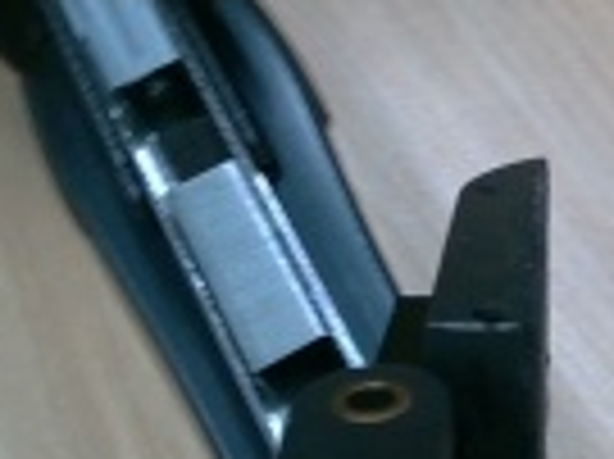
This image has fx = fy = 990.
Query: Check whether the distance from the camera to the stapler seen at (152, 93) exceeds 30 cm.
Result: No
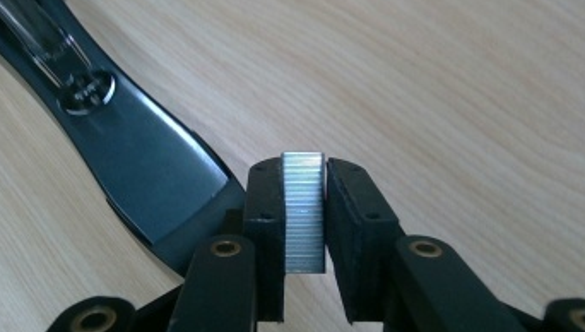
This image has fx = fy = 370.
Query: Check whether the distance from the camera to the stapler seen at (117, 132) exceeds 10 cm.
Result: Yes
